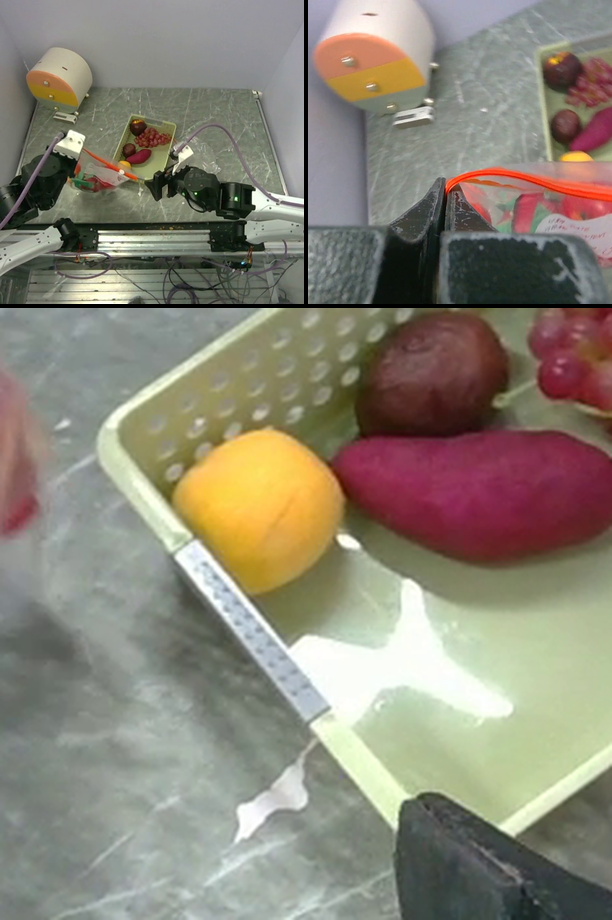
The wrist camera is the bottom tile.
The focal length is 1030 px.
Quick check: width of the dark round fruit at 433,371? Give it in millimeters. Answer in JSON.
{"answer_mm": 59}
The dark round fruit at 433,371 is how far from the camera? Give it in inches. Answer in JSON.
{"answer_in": 15.8}
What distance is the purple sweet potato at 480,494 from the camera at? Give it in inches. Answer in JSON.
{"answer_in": 15.1}
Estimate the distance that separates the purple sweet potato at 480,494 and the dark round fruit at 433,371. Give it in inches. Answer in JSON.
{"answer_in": 2.2}
